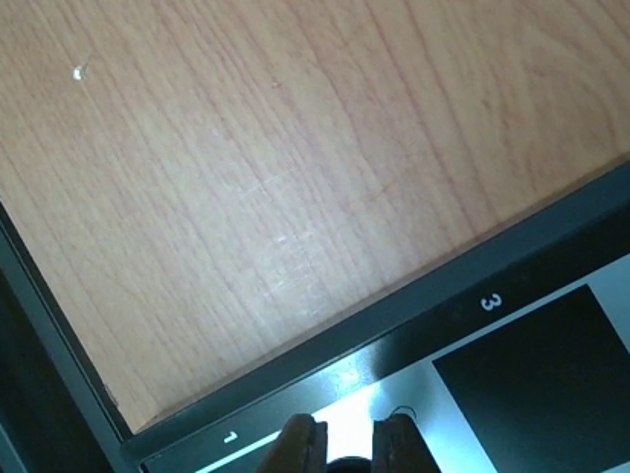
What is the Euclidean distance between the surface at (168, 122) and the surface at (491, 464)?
10.3cm

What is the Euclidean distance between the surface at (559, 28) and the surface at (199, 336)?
10.5cm

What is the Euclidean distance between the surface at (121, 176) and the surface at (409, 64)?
7.5cm

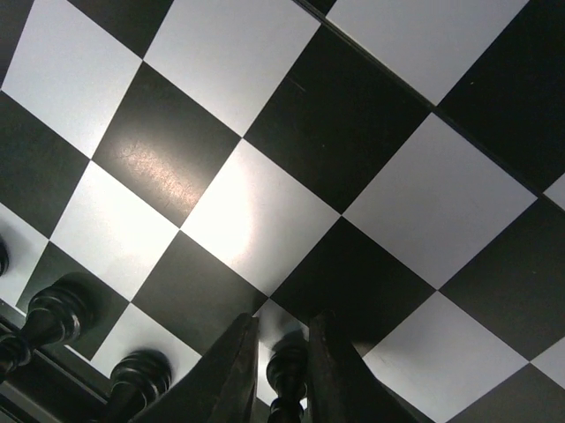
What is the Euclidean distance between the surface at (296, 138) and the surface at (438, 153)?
3.3cm

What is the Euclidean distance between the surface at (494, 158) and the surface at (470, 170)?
0.6cm

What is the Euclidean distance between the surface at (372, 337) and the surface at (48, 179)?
10.4cm

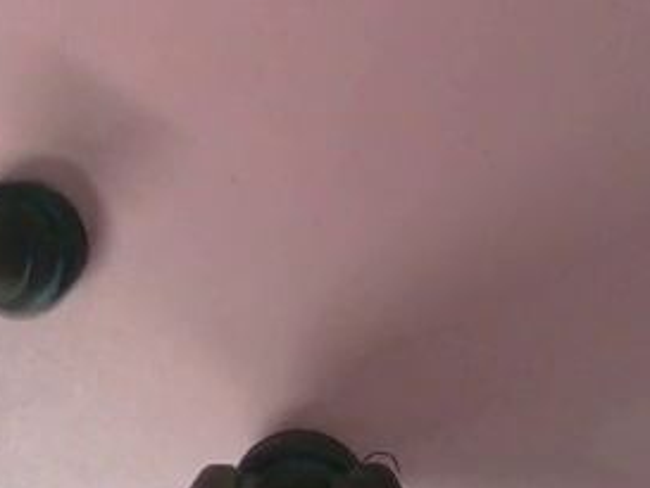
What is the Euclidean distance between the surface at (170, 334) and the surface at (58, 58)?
3.4cm

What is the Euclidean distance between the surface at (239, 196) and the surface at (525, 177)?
3.0cm

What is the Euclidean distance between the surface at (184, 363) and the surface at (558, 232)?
4.4cm

